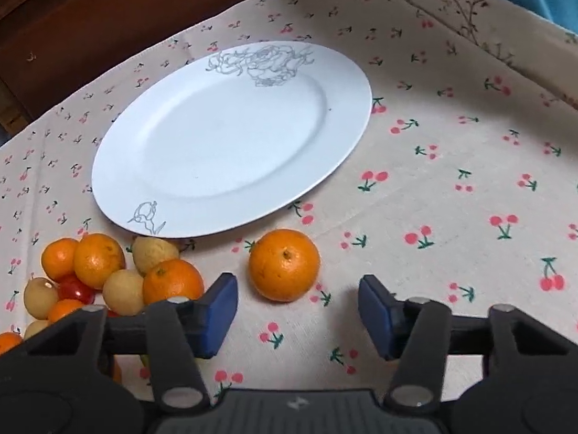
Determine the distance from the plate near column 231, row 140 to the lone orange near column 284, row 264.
122 millimeters
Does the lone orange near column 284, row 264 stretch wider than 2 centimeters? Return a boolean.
true
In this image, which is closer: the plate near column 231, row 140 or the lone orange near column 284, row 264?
the lone orange
